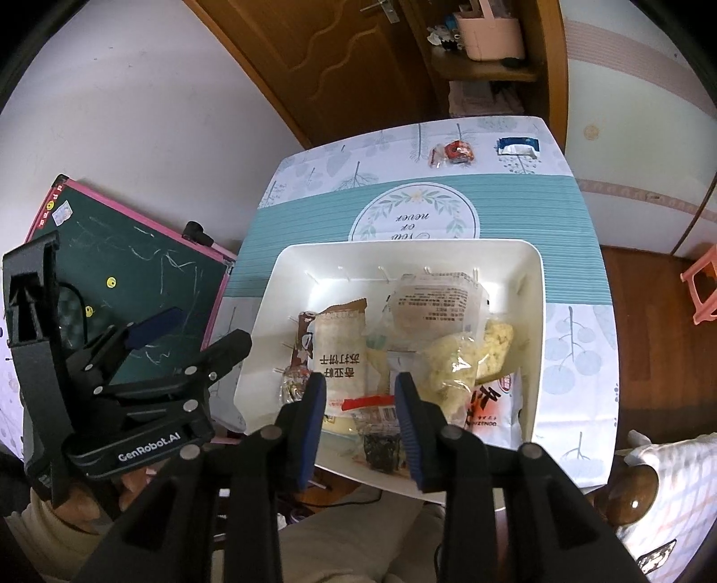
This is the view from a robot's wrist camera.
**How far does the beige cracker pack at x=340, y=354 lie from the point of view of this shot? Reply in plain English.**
It's 29.3 centimeters away.

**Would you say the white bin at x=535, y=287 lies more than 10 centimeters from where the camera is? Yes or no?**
yes

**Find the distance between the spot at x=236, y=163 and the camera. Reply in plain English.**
107.5 centimeters, roughly.

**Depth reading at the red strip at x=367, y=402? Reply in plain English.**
That's 26.6 centimeters.

